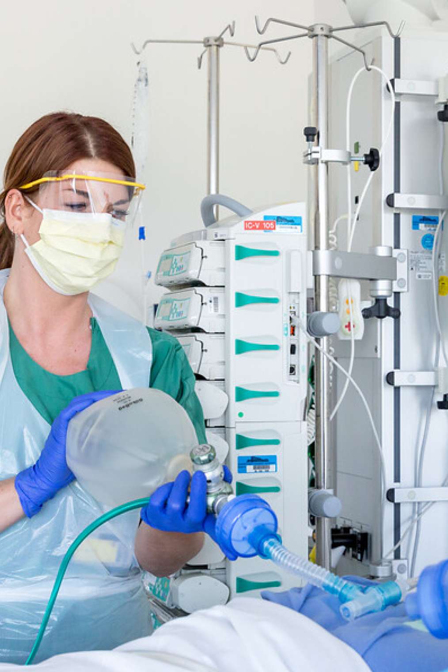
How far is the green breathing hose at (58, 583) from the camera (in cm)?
134.8
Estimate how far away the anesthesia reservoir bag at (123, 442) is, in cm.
139.4
